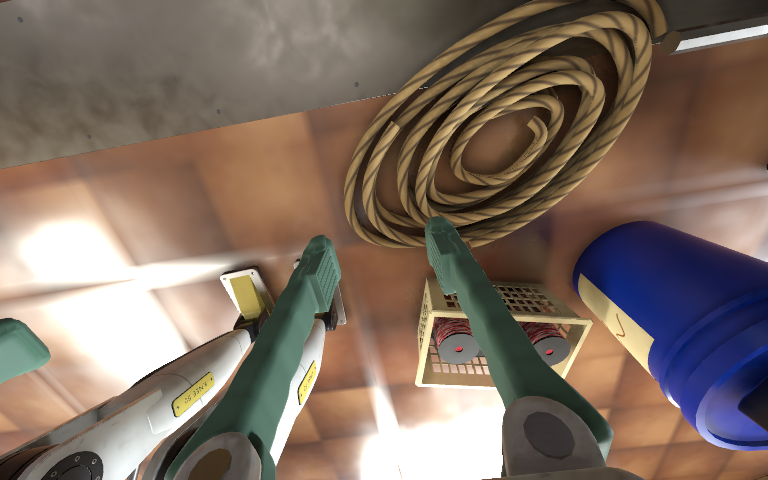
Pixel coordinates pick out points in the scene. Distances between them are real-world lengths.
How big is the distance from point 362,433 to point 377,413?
5.38 inches

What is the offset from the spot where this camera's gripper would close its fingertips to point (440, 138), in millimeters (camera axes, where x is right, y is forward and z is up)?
(115, 384, 210)

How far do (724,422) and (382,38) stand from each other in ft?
3.027

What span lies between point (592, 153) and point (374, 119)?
0.462 m

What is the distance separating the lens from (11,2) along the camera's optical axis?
513 mm

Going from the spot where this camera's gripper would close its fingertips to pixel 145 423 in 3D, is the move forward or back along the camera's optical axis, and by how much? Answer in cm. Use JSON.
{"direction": "forward", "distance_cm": 22.3}

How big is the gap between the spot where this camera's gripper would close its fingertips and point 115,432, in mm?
461

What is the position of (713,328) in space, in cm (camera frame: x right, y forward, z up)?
(53.3, 45.1, -14.3)

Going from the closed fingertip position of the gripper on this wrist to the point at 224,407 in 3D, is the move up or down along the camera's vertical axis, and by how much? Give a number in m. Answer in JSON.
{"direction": "down", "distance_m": 0.042}

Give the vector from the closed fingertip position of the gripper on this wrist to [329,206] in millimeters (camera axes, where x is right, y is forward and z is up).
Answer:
(-133, 512, 89)

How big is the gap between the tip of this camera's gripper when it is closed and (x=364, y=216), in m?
0.531

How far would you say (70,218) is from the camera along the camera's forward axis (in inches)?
27.45

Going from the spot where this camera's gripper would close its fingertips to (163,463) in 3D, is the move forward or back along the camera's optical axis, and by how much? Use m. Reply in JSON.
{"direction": "forward", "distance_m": 0.096}

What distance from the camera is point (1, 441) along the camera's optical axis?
3.593 ft

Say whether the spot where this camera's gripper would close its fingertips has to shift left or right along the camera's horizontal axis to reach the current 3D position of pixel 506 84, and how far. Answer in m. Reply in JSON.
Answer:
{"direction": "right", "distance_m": 0.238}

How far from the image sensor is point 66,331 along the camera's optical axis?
0.855 m

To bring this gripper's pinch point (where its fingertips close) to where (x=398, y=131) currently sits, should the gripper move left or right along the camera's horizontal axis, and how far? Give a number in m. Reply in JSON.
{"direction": "right", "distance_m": 0.033}

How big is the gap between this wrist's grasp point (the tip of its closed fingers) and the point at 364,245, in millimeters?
562

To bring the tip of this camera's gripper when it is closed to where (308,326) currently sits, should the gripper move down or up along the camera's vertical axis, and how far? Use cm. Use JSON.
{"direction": "down", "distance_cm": 3.4}

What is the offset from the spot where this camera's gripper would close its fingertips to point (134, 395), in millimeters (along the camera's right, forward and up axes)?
(-374, 244, -227)
